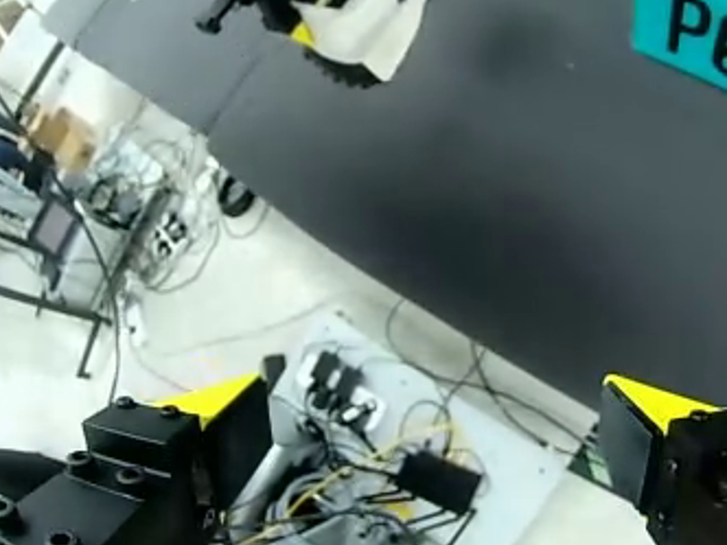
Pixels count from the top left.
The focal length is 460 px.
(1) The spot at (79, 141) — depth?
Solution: The spot at (79, 141) sits about 2355 millimeters away.
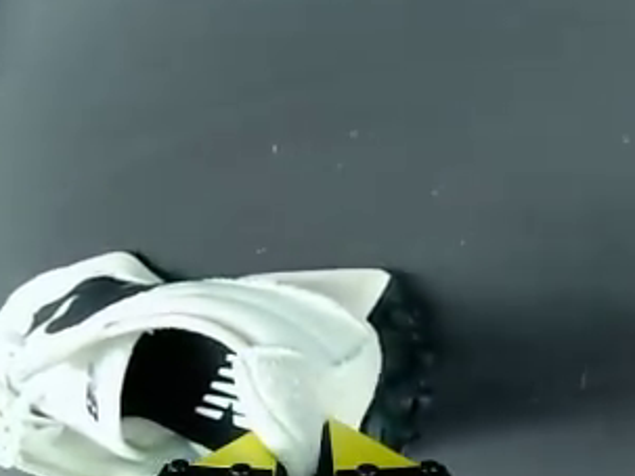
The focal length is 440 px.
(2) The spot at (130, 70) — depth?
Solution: The spot at (130, 70) sits about 252 millimeters away.
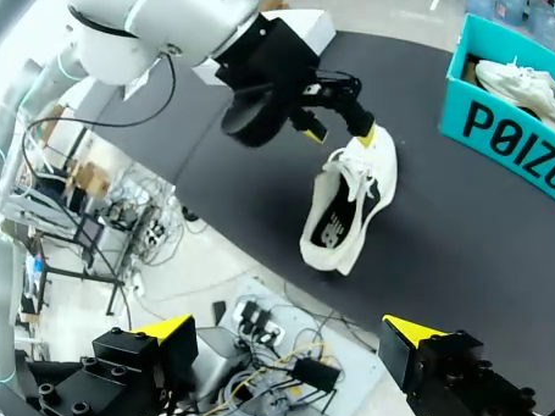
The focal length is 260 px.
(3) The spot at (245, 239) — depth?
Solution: The spot at (245, 239) sits about 546 millimeters away.
